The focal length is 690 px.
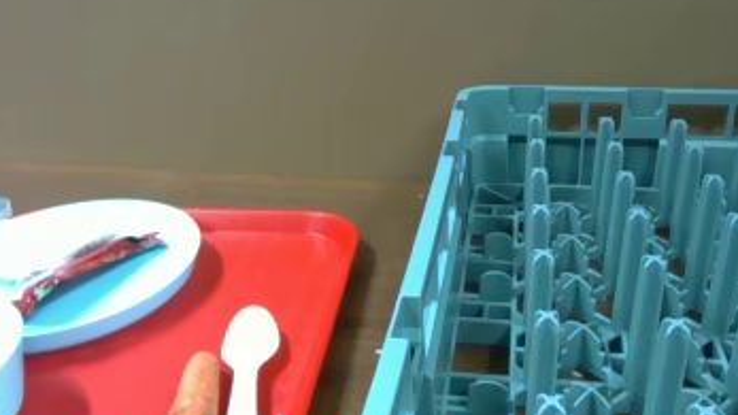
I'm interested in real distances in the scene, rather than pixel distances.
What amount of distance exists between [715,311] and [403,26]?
33.6 centimetres

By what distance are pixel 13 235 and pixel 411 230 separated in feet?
0.96

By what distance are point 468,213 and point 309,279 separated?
0.13 metres

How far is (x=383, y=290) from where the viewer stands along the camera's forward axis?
0.47 metres

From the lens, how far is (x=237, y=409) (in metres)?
0.35

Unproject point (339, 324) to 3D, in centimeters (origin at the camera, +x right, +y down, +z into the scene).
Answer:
(-1.7, 7.3, 43.4)

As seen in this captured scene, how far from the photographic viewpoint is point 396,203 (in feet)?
1.93

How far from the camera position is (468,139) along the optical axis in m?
0.54

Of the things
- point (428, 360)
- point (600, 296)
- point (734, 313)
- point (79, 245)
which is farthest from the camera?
point (79, 245)

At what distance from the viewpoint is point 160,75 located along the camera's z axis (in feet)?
2.15

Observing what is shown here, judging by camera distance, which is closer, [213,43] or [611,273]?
[611,273]

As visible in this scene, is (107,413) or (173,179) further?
(173,179)

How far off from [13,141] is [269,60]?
0.977 feet

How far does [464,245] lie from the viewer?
1.530 ft

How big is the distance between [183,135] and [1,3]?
0.20 m

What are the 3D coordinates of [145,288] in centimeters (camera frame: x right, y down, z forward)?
(-14.7, 5.4, 47.3)

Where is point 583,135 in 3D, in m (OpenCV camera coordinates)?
(0.174, -0.058, 0.543)

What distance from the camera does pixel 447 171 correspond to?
39.0 centimetres

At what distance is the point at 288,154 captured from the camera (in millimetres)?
656

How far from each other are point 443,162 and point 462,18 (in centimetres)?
20.3

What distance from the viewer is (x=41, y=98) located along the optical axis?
69.8cm

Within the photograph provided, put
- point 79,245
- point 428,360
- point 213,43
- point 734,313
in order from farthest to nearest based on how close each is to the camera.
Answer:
point 213,43
point 79,245
point 734,313
point 428,360

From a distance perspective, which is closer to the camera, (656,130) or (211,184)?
(656,130)
